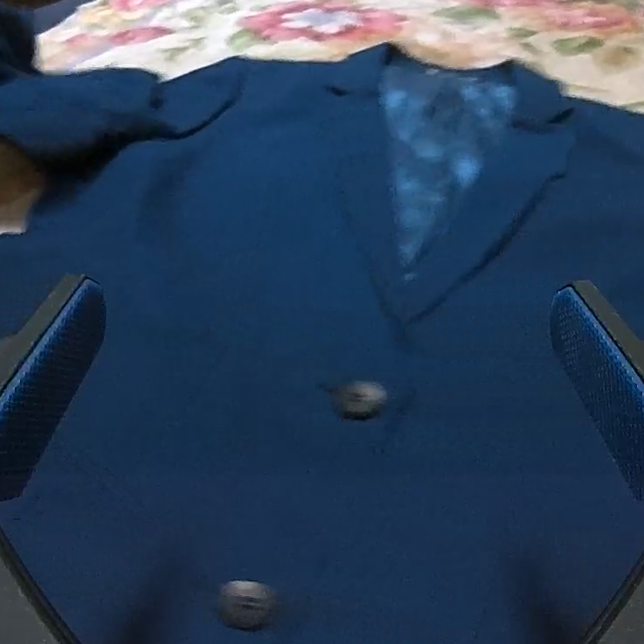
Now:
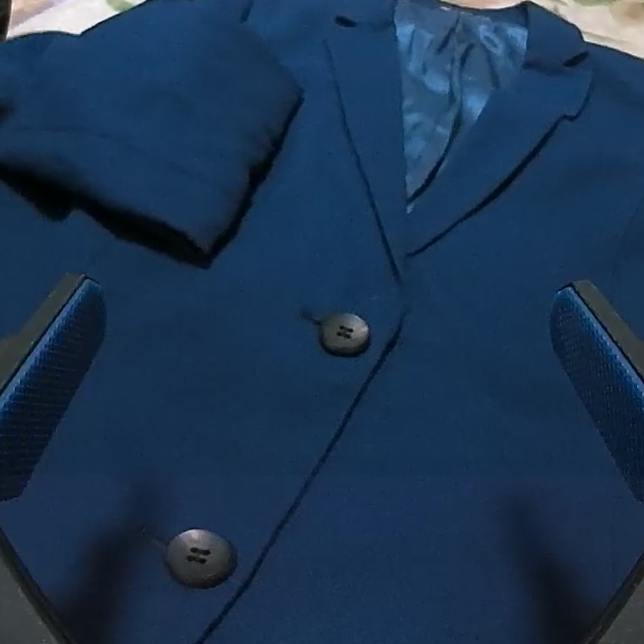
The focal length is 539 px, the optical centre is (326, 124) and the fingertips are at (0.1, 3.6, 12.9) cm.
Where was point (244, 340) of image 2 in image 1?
[265, 410]
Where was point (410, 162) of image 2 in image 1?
[406, 232]
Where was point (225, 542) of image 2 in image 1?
[272, 591]
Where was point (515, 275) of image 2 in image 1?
[511, 334]
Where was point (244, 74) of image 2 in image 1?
[240, 152]
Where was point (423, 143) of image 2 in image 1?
[418, 213]
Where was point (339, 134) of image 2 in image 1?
[335, 207]
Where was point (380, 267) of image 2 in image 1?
[384, 336]
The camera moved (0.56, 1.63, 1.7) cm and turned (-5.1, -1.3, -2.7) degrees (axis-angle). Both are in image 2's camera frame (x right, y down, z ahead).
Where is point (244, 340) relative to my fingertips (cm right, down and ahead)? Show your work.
Match in image 1: (265, 410)
Lens distortion: too large to triangulate
Depth by eye ≈ 18.2 cm
Right of the camera ≈ -3.0 cm
Down from the camera ≈ 7.8 cm
From the fingertips = (right, down, depth) - fingertips = (-3.0, 7.8, 18.2) - (0.1, 3.6, 12.9) = (-3.1, 4.2, 5.3) cm
Would closing now pinch that exact spot? no
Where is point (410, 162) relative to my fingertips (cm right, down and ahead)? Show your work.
Match in image 1: (406, 232)
Lens distortion: too large to triangulate
Depth by eye ≈ 28.5 cm
Right of the camera = (x - centre x) * depth / focal length = (410 - 326) * 28.5 / 539 = 4.4 cm
Down from the camera = (y - centre y) * depth / focal length = (162 - 124) * 28.5 / 539 = 2.0 cm
From the fingertips = (right, down, depth) - fingertips = (4.4, 2.0, 28.5) - (0.1, 3.6, 12.9) = (4.3, -1.6, 15.6) cm
Would closing now pinch that exact spot? no
